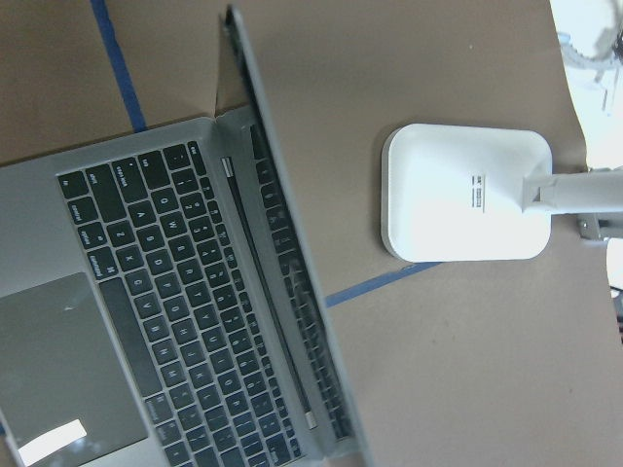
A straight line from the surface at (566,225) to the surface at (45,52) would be 19.0in long.
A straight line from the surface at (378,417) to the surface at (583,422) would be 9.5in long.
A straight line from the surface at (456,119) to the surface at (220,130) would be 8.6in long.
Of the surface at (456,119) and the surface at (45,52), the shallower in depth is the surface at (45,52).
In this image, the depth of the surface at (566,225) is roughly 18.1in.
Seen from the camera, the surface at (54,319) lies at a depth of 13.0in.
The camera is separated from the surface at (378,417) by 16.2in.
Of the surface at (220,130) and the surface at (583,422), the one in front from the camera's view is the surface at (220,130).
